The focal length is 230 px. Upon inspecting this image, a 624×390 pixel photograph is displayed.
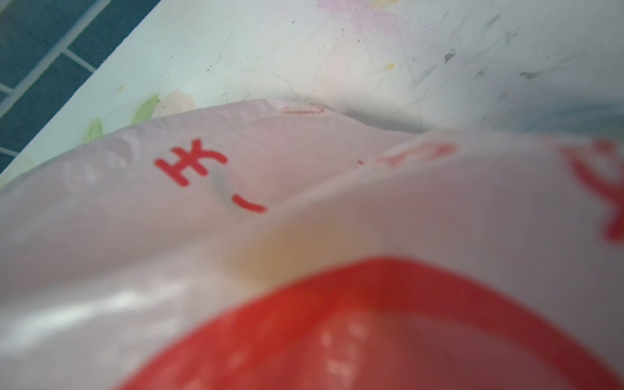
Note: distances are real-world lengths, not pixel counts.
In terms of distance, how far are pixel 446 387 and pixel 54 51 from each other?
14.83 inches

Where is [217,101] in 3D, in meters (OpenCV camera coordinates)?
(-0.071, -0.066, 0.181)

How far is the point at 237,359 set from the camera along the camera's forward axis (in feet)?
0.194

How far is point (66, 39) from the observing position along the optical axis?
0.779 feet

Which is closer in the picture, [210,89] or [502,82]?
[502,82]

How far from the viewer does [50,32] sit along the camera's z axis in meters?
0.229

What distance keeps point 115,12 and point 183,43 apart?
10.4 centimetres

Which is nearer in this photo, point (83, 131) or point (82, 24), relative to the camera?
point (83, 131)

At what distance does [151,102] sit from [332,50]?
154 mm

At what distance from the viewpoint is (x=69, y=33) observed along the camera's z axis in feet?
0.776

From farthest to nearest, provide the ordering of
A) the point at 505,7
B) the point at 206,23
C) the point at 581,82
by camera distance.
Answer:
the point at 206,23
the point at 505,7
the point at 581,82

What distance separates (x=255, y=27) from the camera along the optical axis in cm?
19.2

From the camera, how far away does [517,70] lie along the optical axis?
0.423 ft

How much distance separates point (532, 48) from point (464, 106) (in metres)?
0.049

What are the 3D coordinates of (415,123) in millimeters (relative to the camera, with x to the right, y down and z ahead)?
(61, -39, 136)

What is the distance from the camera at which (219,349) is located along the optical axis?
6.1 cm

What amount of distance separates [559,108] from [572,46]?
0.118ft

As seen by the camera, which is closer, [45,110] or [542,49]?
[542,49]

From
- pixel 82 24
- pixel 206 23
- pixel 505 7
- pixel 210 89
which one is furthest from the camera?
pixel 82 24

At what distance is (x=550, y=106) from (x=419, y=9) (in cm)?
9.6

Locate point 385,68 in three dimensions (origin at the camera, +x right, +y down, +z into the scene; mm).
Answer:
(48, -76, 151)

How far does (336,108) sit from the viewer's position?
0.152m

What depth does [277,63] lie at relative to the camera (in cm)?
17.6
